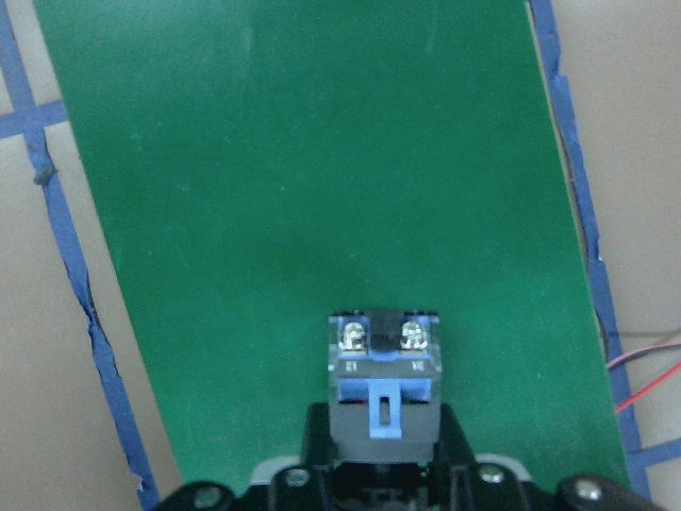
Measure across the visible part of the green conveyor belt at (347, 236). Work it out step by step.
Physical span ≈ 14.5 cm
Edges: (120, 285), (565, 190)
Span in the image = √((565 − 120)² + (285 − 190)²) = 455 px
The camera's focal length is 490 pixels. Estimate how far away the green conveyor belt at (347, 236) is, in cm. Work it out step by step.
Depth = focal length × physical span / span in the image = 490 × 14.5 / 455 = 15.6 cm
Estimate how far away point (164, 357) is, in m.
0.159
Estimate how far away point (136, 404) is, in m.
0.233
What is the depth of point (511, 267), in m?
0.160
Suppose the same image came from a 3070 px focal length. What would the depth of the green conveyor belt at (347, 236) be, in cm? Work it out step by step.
Depth = focal length × physical span / span in the image = 3070 × 14.5 / 455 = 97.8 cm
